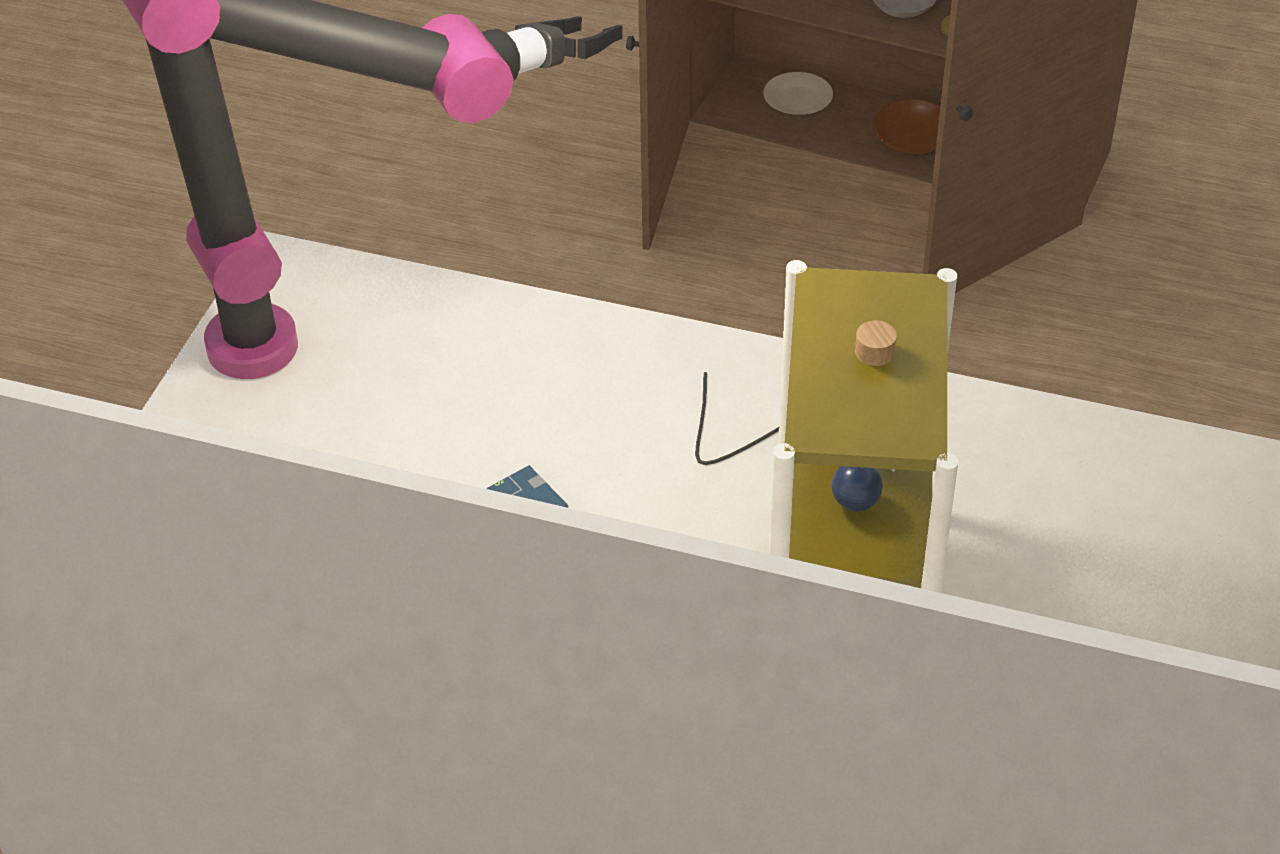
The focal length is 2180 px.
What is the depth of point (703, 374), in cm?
287.0
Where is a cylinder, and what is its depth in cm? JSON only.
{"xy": [875, 343], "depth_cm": 230.2}
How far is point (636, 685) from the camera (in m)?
2.079
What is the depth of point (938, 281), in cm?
240.6
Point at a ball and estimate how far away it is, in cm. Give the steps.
Position in the image: (857, 487)
Endpoints: (832, 487), (881, 490)
Span in pixels = sqrt((881 - 832)^2 + (490 - 487)^2) = 49 px
True span: about 5.4 cm
Distance = focal length * true span / span in pixels = 2180 * 5.4 / 49 = 240.2 cm
